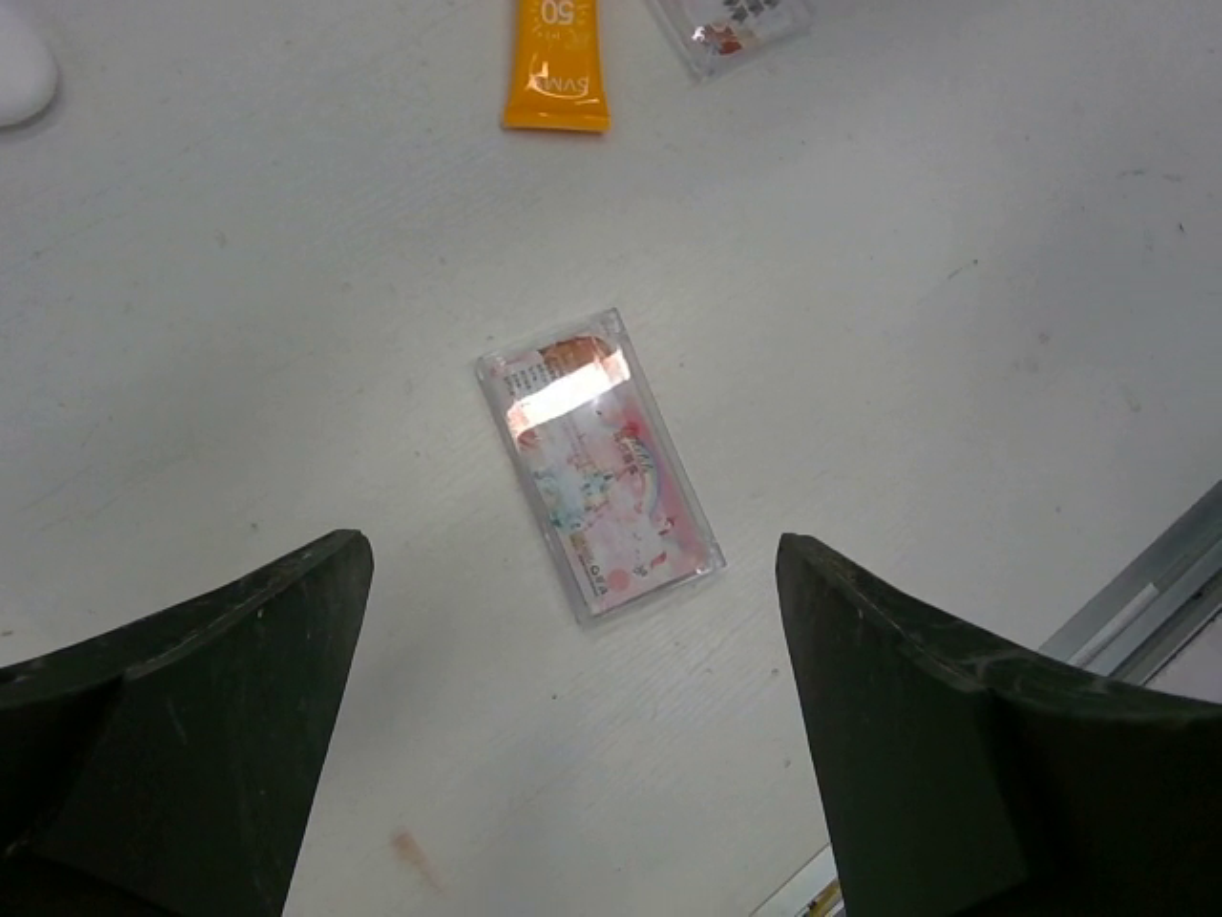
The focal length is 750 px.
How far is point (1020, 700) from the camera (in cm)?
6.8
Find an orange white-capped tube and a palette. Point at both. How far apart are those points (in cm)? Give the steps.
Orange white-capped tube: at (556, 69), depth ≈ 32.0 cm
Palette: at (598, 459), depth ≈ 30.2 cm
Gap across the image ≈ 16.8 cm
Depth gap = 32.0 - 30.2 = 1.8 cm
Straight-line distance = sqrt(gap across the image^2 + depth gap^2) = sqrt(16.8^2 + 1.8^2) = 16.9 cm
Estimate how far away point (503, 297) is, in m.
0.32
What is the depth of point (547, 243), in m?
0.32
